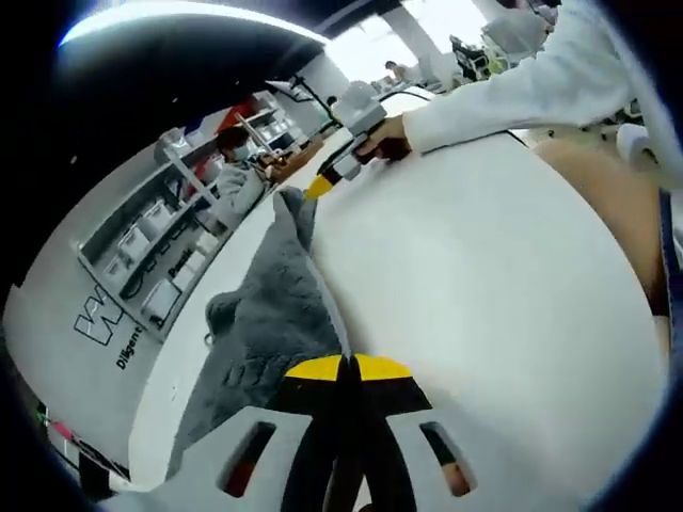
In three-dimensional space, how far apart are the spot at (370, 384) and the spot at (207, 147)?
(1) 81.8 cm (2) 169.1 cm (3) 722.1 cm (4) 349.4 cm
4
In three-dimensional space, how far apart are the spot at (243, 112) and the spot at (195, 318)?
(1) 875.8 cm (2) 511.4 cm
2
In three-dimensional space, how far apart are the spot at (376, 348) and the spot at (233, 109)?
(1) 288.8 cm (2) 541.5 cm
2
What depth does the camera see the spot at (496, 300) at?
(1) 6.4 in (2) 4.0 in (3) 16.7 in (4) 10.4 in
2
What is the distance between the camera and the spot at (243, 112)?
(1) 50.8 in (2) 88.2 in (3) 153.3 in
3
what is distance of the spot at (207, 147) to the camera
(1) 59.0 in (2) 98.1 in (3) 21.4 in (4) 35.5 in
2
